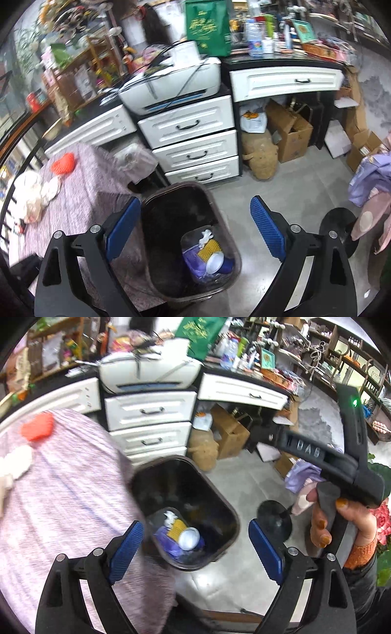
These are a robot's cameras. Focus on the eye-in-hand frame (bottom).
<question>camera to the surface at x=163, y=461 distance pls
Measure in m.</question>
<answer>0.424</answer>
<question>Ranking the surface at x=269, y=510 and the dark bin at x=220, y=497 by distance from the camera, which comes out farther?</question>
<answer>surface at x=269, y=510</answer>
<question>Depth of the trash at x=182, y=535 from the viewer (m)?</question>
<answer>0.541</answer>
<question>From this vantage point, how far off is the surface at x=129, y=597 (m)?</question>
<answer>0.096</answer>
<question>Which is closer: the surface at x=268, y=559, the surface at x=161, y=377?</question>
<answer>surface at x=268, y=559</answer>
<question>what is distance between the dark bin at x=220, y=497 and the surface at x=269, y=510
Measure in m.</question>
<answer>0.846</answer>
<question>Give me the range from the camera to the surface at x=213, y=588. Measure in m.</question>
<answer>0.668</answer>
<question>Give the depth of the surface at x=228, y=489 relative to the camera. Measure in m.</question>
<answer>1.096</answer>
